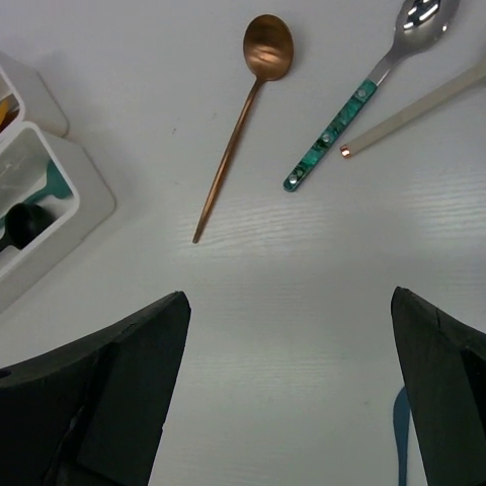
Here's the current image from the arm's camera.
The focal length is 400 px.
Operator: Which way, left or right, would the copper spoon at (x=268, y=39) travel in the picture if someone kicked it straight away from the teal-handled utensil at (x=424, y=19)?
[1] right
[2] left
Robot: 2
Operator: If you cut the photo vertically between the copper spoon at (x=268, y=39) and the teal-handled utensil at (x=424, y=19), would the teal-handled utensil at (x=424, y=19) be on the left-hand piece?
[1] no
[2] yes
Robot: 1
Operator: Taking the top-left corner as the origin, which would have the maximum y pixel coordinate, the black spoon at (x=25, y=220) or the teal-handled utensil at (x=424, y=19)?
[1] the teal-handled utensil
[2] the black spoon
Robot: 2
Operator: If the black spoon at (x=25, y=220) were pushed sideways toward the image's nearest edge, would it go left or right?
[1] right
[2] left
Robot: 2
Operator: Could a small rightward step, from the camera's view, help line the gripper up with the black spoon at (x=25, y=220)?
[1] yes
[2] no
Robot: 2
